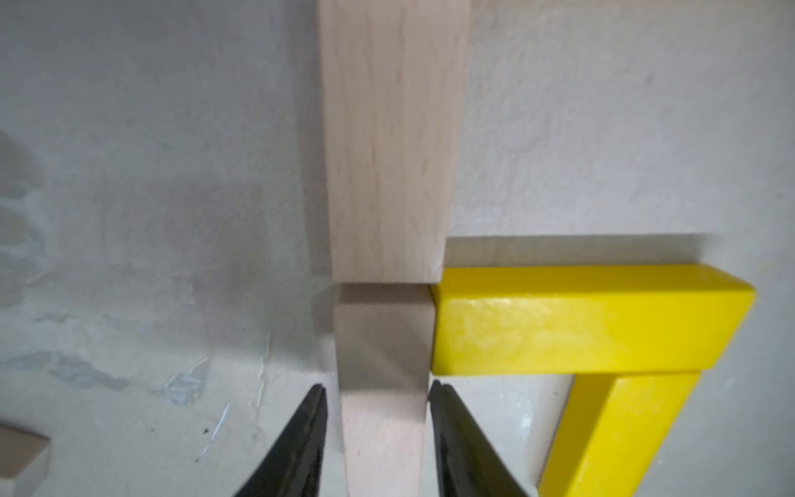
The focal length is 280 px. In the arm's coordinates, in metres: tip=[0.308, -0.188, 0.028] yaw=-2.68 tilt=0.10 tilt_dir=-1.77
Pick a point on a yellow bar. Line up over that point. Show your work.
Yellow bar: at (619, 415)
Spot straight below the gripper: (388, 399)
Gap right in the image ≈ 0.079 m
Gap up in the image ≈ -0.006 m
Image right, in the arm's axes = (cos(yaw), sin(yaw)) = (cos(-2.68), sin(-2.68)) = (-0.895, -0.445)
Image up, in the arm's axes = (-sin(yaw), cos(yaw)) = (0.445, -0.895)
Move = gap right * image right + gap up * image up = 0.079 * (-0.895, -0.445) + (-0.006) * (0.445, -0.895) = (-0.073, -0.030) m
Target = tip + move = (0.308, -0.188) + (-0.073, -0.030) = (0.235, -0.218) m
Length of the move = sqrt((-0.073)^2 + (-0.030)^2) = 0.079 m
Lined up to begin with (within 0.02 m)? 0.079 >= 0.02, so no
